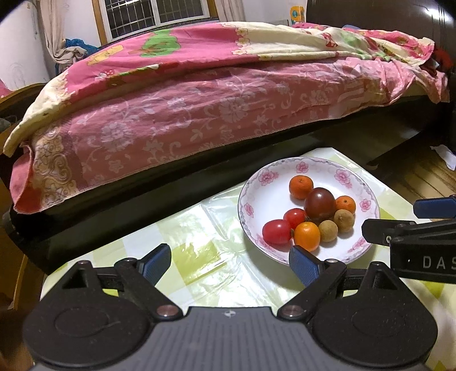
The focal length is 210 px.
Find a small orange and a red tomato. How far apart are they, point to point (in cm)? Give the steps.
Small orange: at (306, 236), depth ≈ 21.4 cm
Red tomato: at (276, 231), depth ≈ 22.8 cm
Offset across the image ≈ 3.1 cm
Depth offset = 22.8 - 21.4 = 1.4 cm
Straight-line distance = √(offset across the image² + depth offset²) = √(3.1² + 1.4²) = 3.4 cm
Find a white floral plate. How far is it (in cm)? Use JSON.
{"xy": [265, 199], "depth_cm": 28.8}
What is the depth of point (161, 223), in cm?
29.4
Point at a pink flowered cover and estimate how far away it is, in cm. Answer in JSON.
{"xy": [178, 118], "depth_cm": 25.7}
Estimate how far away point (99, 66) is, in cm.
26.5
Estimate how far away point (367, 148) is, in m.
0.448
